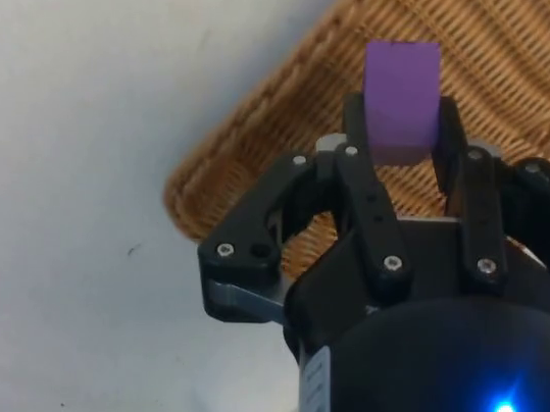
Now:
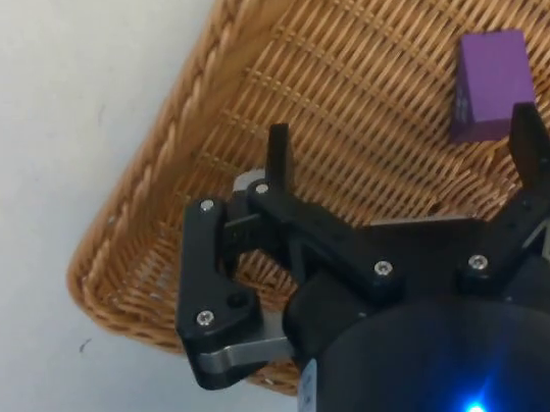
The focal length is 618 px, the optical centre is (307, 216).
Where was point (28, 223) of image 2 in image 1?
[109, 129]
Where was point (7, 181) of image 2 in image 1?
[100, 86]
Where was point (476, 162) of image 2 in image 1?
[530, 133]
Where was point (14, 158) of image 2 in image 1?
[112, 67]
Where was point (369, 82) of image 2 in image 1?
[458, 47]
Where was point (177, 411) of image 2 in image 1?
[204, 318]
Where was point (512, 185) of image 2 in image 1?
out of view
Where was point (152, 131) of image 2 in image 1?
[278, 67]
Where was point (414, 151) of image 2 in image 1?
[481, 116]
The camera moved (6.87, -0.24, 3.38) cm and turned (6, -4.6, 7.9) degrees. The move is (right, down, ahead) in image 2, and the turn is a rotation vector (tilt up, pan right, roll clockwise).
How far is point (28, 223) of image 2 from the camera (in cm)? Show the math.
Same point in image 1: (109, 129)
Lens distortion: small
With the camera's turn undone = (109, 129) rotated by (-6, 4.6, -7.9) degrees = (158, 219)
Shift in x = 158 - 28 = 130 px
Pixels from centre = 158 - 307 = -149 px
Depth = (focal length * move right - pixels from centre * move ahead) / shift = (618 * 6.87 - (-149) * 3.38) / 130 = (4245.66 - (-503.62)) / 130 = 4749.28 / 130 = 36.5 cm
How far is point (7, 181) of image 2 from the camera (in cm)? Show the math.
Same point in image 1: (100, 86)
Lens distortion: small
With the camera's turn undone = (100, 86) rotated by (-6, 4.6, -7.9) degrees = (145, 180)
Shift in x = 145 - 7 = 138 px
Pixels from centre = 145 - 307 = -162 px
Depth = (focal length * move right - pixels from centre * move ahead) / shift = (618 * 6.87 - (-162) * 3.38) / 138 = (4245.66 - (-547.56)) / 138 = 4793.22 / 138 = 34.7 cm
